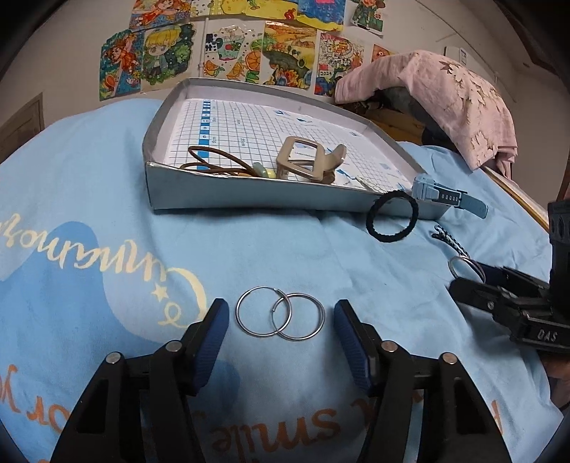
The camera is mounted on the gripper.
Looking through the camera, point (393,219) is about 201 millimeters away.
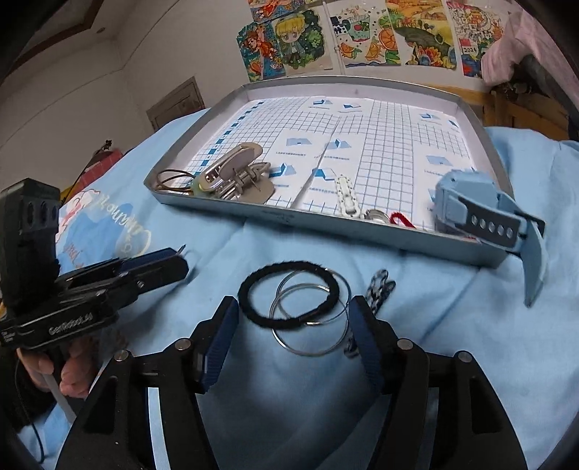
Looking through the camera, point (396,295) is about 110 millimeters away.
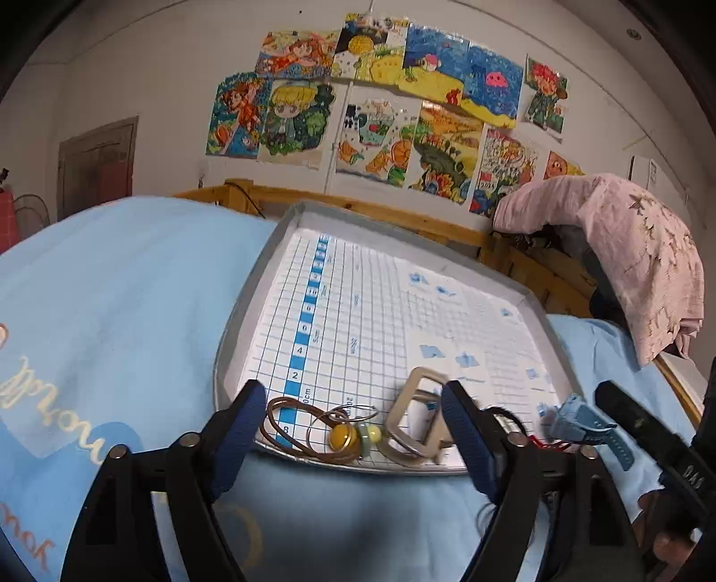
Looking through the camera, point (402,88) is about 751 millimeters away.
